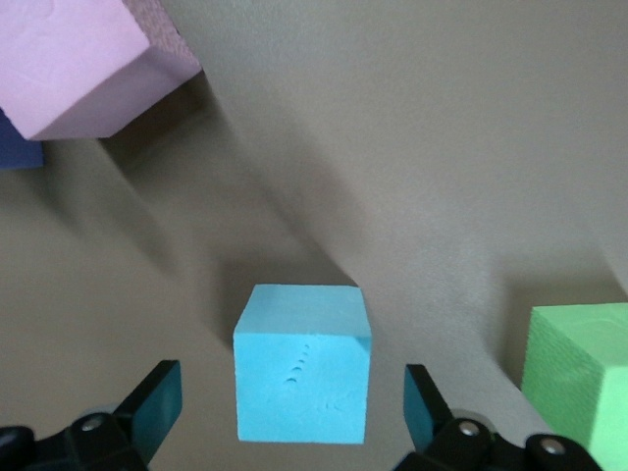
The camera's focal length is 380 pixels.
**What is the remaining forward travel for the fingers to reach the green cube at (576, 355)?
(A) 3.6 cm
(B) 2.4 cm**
B

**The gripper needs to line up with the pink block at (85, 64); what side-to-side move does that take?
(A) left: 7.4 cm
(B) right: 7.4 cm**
A

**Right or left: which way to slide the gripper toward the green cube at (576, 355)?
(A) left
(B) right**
B

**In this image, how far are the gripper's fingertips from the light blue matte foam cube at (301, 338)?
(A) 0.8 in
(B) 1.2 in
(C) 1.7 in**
A

